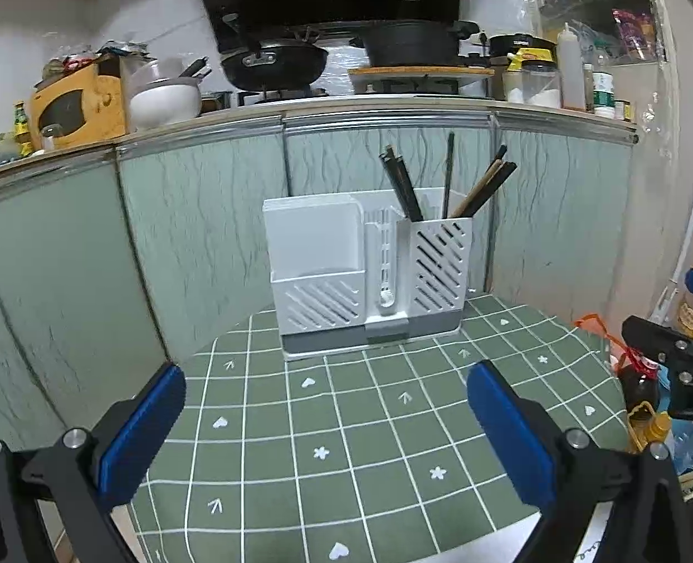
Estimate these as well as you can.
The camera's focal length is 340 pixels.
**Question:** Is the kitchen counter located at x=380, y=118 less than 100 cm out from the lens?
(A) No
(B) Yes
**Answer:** (B) Yes

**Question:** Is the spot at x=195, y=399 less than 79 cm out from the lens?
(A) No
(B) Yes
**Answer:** (B) Yes

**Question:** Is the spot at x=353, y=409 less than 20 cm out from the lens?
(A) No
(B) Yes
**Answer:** (A) No

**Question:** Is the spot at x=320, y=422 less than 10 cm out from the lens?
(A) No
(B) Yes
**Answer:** (A) No

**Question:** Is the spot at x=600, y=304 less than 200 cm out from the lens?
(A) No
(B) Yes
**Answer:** (B) Yes

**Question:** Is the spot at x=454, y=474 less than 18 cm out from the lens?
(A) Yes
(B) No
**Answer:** (B) No

